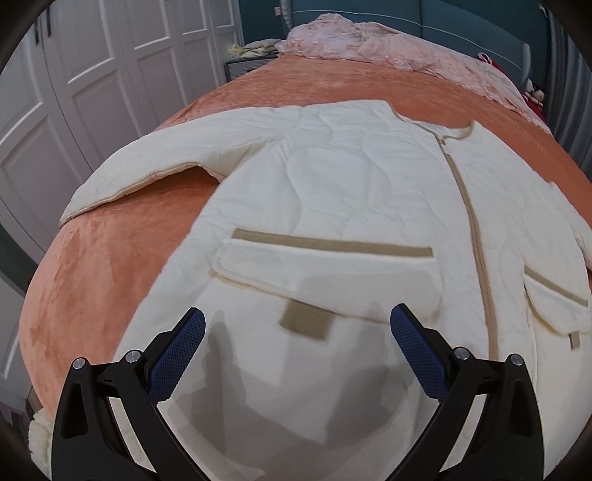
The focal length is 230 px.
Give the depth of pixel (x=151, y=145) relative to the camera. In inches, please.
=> Estimated at 10.6in.
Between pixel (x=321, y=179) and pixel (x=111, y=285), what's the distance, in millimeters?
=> I'd say 229mm.
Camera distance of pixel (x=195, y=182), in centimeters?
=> The depth is 25.1cm.
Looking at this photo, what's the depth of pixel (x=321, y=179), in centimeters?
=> Depth: 20.4cm.
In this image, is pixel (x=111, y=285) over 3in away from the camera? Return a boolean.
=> true
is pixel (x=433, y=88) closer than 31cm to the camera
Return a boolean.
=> false
